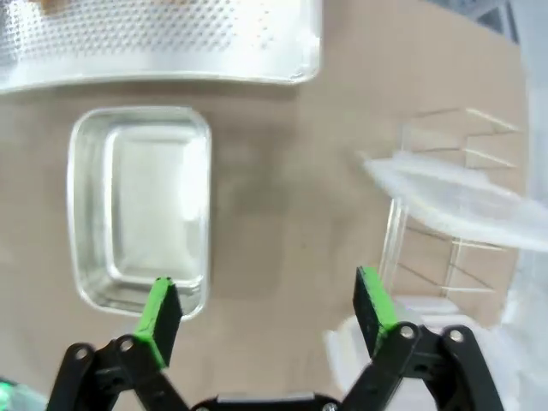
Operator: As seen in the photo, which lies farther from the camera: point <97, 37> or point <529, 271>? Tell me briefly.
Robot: Point <529, 271> sits farther back.
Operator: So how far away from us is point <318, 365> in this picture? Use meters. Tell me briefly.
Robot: About 0.332m.
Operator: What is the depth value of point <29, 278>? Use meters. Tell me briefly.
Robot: Roughly 0.303m.
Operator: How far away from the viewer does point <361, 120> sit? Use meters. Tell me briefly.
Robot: Depth: 0.300m.
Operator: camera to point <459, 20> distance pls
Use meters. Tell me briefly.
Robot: It's about 0.289m away.
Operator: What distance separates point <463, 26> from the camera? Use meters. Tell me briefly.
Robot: Looks like 0.290m.
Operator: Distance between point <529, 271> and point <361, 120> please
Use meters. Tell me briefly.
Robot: They're about 0.338m apart.
